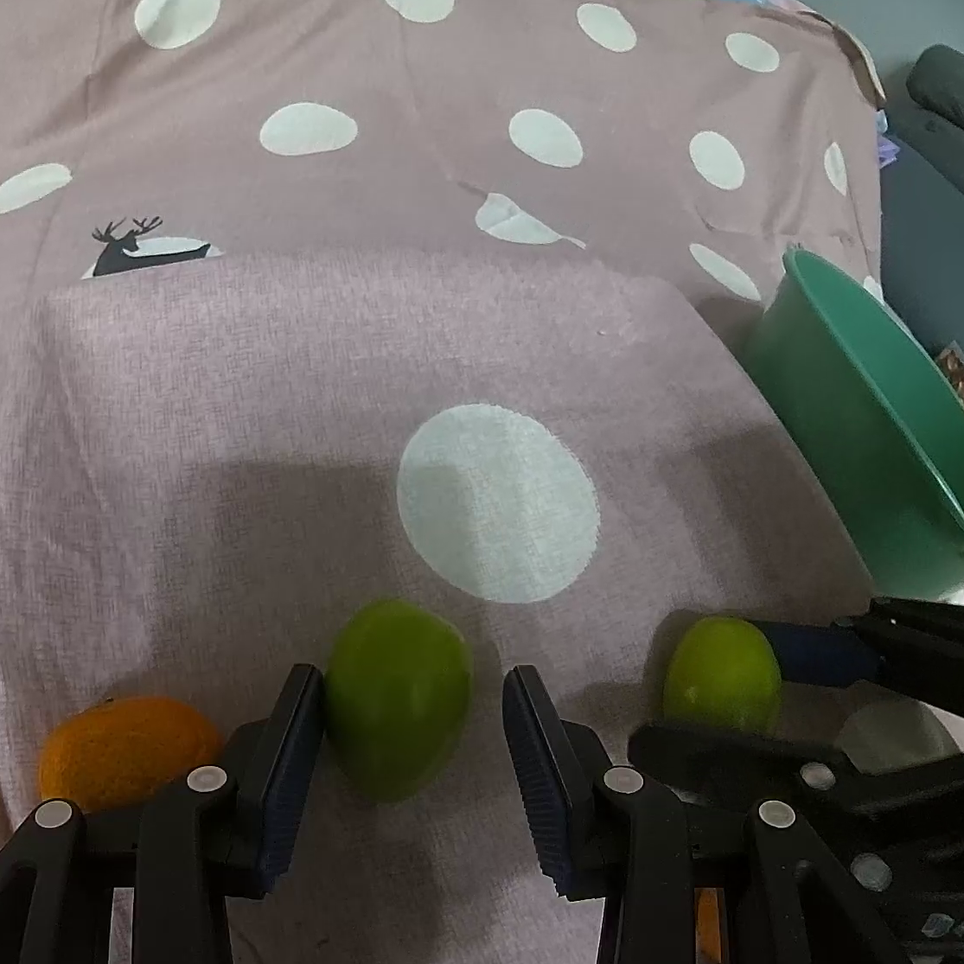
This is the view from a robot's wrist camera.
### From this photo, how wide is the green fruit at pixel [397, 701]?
3.1 centimeters

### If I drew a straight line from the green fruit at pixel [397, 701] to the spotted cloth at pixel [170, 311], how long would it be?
14.7 centimeters

